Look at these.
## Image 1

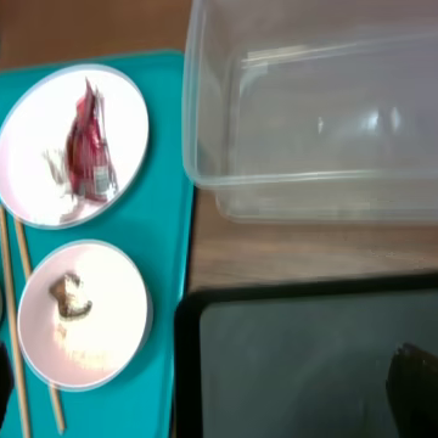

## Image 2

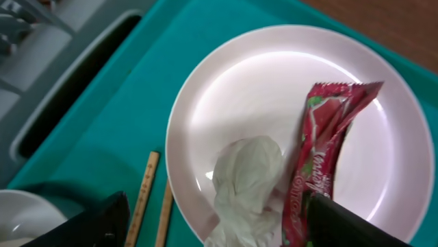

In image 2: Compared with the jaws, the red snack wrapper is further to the right in the image.
